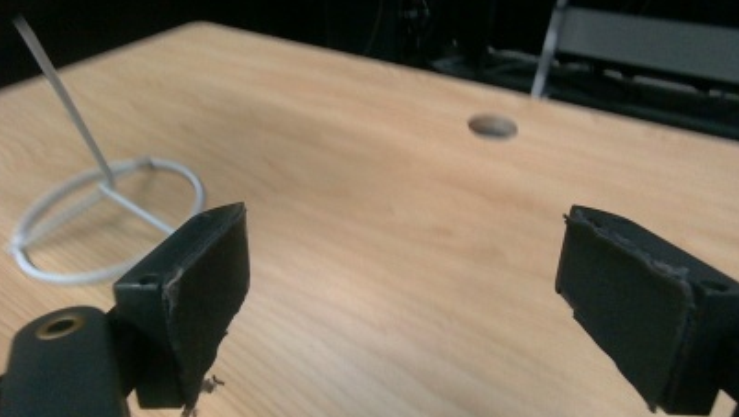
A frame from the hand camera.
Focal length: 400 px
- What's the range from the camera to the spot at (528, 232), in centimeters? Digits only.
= 30.1
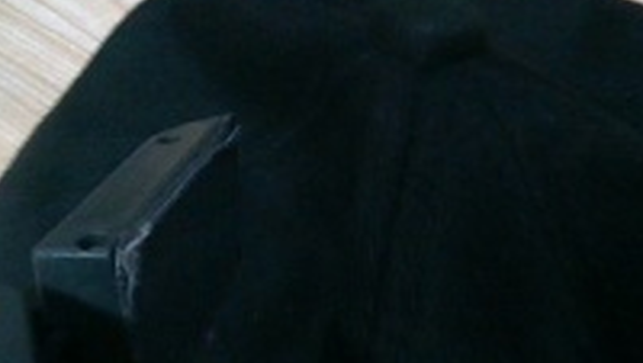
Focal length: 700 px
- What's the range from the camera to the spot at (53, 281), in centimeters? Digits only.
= 7.1
